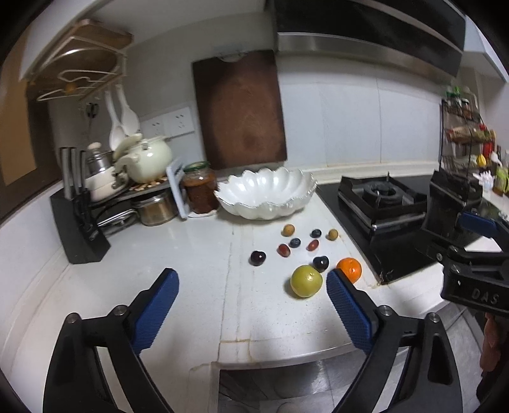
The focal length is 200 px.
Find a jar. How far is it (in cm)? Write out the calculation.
Location: (199, 191)
Edge pixels: (185, 190), (215, 187)
Size in pixels = sqrt((215 - 185)^2 + (190 - 187)^2) = 30 px
Actual size: about 8.8 cm
Depth = focal length * actual size / size in pixels = 200 * 8.8 / 30 = 58.7 cm
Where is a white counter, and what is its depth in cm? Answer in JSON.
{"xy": [178, 254], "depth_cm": 42.3}
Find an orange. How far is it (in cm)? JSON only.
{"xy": [349, 269], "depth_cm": 27.0}
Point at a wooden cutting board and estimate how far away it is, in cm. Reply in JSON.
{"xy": [239, 111], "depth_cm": 55.4}
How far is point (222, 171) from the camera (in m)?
0.676
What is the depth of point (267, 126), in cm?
57.8
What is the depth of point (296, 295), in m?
0.284
